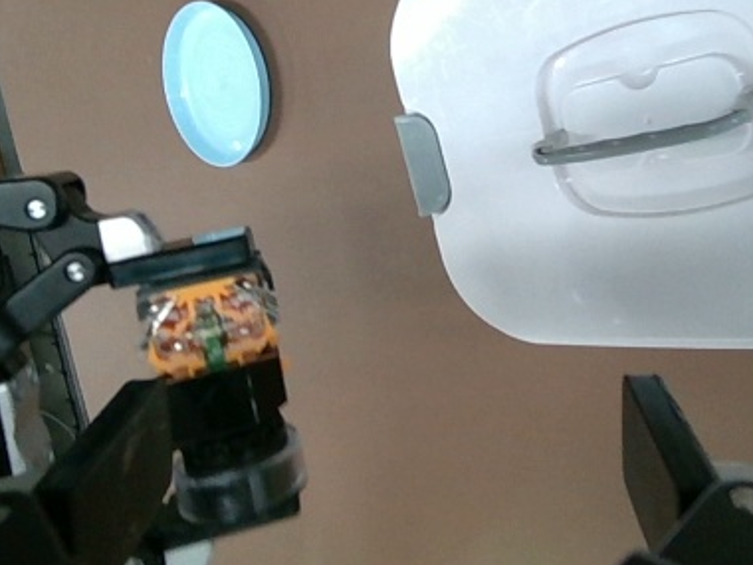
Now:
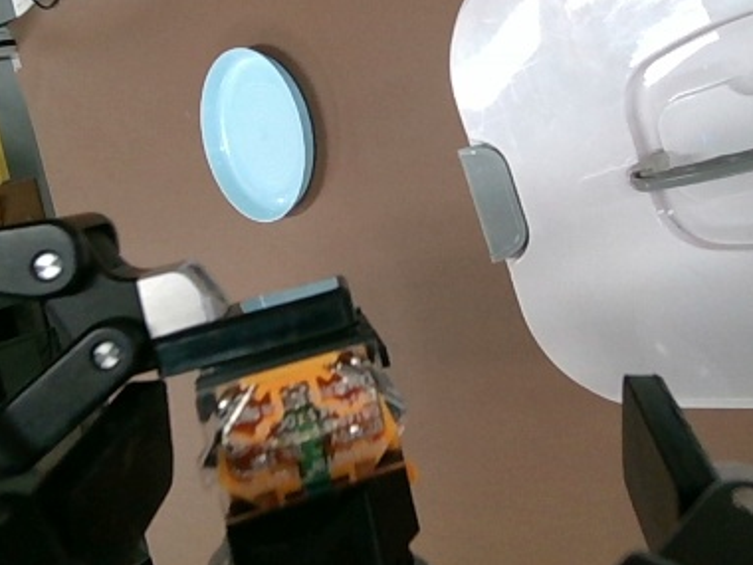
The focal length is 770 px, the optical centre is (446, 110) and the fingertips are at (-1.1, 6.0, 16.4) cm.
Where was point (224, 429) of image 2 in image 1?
[155, 325]
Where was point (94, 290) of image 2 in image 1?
[67, 227]
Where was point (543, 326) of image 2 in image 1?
[460, 272]
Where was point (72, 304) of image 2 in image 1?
[51, 235]
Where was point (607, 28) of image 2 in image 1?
[525, 22]
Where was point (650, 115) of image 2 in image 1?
[556, 100]
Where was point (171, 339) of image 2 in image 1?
[121, 264]
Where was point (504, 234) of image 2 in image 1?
[430, 193]
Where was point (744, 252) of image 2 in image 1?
[623, 219]
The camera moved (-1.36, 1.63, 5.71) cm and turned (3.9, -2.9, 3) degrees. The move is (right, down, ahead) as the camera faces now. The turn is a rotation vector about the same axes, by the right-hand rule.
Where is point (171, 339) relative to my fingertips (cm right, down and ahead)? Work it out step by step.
Same point in image 1: (121, 264)
Lens distortion: small
Corrected for the turn = (121, 264) rotated by (-3.9, 2.9, -3) degrees = (171, 332)
Disparity in y = 332 − 339 = -7 px, too small to triangulate
Depth by eye ≈ 15.8 cm
Right of the camera = (x − centre x) × depth ÷ focal length = (171 − 446) × 15.8 ÷ 770 = -5.6 cm
Down from the camera = (y − centre y) × depth ÷ focal length = (339 − 110) × 15.8 ÷ 770 = 4.7 cm
Offset = (right, down, depth) − fingertips = (-5.6, 4.7, 15.8) − (-1.1, 6.0, 16.4) = (-4.5, -1.3, -0.6) cm
Between the fingers? maybe
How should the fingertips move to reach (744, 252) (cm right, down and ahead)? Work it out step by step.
Same point in image 1: (623, 219)
Lens distortion: small
Corrected for the turn = (623, 219) rotated by (-3.9, 2.9, -3) degrees = (674, 264)
Disparity in x = 674 − 744 = -70 px
Pixels from centre = 674 − 446 = 228 px
Depth = (focal length × move right − pixels from centre × move ahead) ÷ disparity = (770 × (-1.36) − 228 × 5.71) ÷ (-70) = (-1047.2 − 1301.88) ÷ (-70) = -2349.08 ÷ (-70) = 33.6 cm
Right of the camera = (x − centre x) × depth ÷ focal length = (744 − 446) × 33.6 ÷ 770 = 13.0 cm
Down from the camera = (y − centre y) × depth ÷ focal length = (252 − 110) × 33.6 ÷ 770 = 6.2 cm
Offset = (right, down, depth) − fingertips = (13.0, 6.2, 33.6) − (-1.1, 6.0, 16.4) = (14.1, 0.2, 17.2) cm
Between the fingers? no
